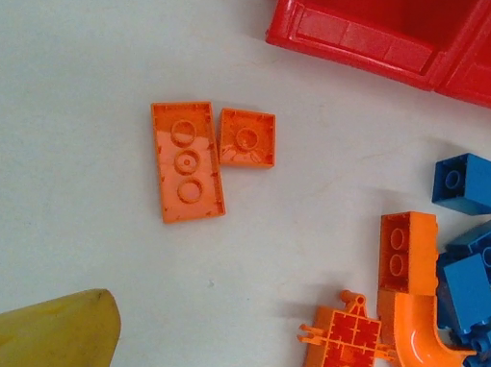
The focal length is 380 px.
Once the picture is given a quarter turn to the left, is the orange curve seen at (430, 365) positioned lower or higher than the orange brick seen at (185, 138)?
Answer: higher
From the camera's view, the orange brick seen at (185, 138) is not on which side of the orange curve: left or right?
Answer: right
